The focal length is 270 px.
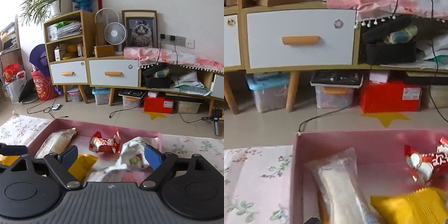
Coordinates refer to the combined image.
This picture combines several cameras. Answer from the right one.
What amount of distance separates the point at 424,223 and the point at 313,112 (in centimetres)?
90.6

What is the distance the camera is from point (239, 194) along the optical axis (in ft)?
0.87

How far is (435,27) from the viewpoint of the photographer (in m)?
1.01

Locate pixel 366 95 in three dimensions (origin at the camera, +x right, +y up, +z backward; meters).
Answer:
(0.111, 0.063, -1.022)

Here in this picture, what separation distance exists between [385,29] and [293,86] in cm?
39.0

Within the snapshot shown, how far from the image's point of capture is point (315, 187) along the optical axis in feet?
0.87

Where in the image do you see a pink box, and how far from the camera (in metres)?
[348, 138], 0.281 metres

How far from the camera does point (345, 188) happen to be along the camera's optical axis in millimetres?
218

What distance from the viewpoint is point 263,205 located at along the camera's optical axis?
0.834 ft

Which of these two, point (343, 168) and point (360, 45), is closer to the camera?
point (343, 168)

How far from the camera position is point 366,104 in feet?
3.41

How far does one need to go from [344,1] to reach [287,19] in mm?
192

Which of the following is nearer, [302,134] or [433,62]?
[302,134]

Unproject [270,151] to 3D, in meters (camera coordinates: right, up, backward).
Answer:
(-0.081, -0.046, -0.327)

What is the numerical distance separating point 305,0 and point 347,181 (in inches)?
32.41

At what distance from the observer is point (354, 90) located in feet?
3.60

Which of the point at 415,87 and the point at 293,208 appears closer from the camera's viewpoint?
the point at 293,208

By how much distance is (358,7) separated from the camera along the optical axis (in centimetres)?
85.3
